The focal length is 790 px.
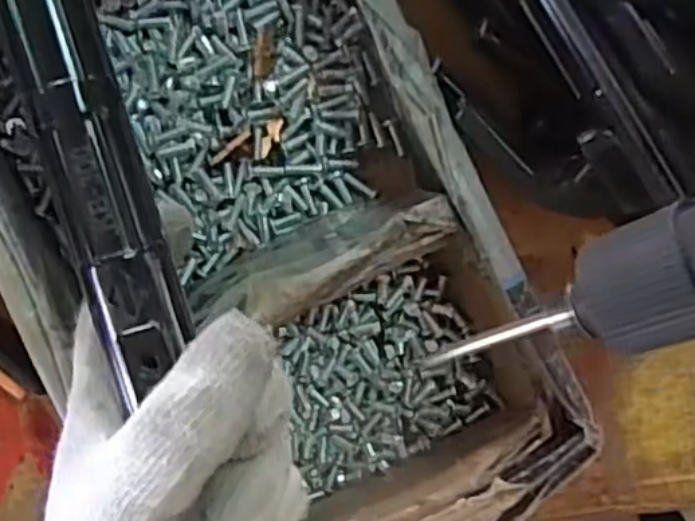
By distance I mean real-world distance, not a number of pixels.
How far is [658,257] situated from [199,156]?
198 millimetres

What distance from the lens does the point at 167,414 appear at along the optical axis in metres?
0.220

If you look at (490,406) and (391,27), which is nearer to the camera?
(391,27)

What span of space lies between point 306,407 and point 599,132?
15.3 centimetres

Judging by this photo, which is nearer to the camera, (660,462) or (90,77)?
(90,77)

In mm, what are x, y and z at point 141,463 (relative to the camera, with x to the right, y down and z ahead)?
(-59, 59, 219)

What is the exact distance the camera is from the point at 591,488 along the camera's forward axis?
361mm

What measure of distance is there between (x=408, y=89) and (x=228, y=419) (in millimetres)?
144

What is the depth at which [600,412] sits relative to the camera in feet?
1.200

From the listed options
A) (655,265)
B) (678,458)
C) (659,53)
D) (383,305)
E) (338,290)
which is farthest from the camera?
(678,458)

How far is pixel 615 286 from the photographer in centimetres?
19.4

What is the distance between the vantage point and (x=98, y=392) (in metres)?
0.250

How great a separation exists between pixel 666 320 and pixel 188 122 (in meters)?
0.206

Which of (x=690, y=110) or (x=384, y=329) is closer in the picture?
(x=690, y=110)

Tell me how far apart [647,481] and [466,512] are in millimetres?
117

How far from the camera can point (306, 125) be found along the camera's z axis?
1.124 ft

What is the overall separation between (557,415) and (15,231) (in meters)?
0.214

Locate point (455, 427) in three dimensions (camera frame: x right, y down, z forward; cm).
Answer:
(4.6, 7.4, 34.4)

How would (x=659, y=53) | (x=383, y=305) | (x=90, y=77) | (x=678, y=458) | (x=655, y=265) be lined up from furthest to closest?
(x=678, y=458) → (x=383, y=305) → (x=659, y=53) → (x=90, y=77) → (x=655, y=265)

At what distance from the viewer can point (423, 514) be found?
29.8cm

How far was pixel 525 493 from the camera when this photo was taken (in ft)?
0.959

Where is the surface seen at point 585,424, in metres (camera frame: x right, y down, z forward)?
(0.087, 0.062, 0.295)

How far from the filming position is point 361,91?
0.344m
